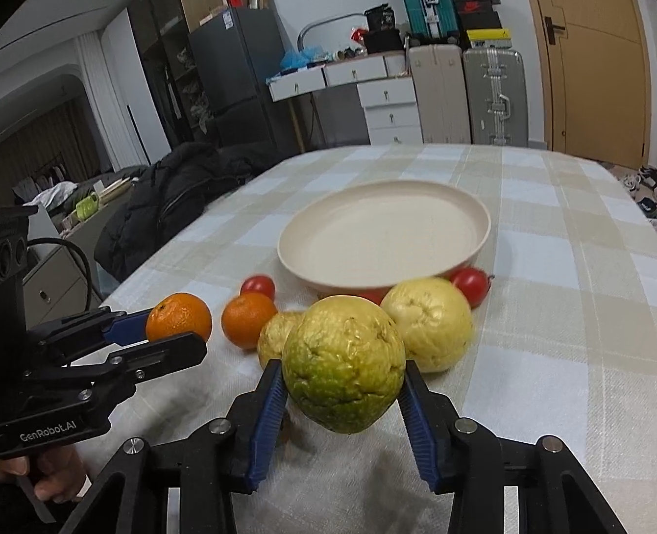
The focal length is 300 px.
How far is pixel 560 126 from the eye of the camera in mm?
1692

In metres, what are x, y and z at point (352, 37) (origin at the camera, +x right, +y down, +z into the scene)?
(0.170, -1.879, 1.915)

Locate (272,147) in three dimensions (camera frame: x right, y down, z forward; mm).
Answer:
(-246, -520, 1222)

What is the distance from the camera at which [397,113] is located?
6.360 ft

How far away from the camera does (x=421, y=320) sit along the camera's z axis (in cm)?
15.1

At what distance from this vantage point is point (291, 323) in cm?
17.7

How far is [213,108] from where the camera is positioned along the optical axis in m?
2.477

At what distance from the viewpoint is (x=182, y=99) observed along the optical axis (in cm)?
259.4

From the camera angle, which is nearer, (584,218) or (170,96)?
(584,218)

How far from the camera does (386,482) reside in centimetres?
12.8

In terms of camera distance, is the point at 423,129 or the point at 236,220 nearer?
the point at 236,220

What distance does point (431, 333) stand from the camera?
14.7 centimetres

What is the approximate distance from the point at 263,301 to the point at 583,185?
50.8 centimetres

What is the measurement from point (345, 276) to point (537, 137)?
2563mm

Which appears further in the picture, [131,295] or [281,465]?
[131,295]

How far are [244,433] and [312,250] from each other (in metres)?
0.265

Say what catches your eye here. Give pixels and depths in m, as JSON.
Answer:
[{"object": "dark jacket", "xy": [171, 192], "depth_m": 0.860}, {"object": "green-yellow guava", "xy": [345, 368], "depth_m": 0.098}]

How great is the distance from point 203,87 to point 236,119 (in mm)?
601
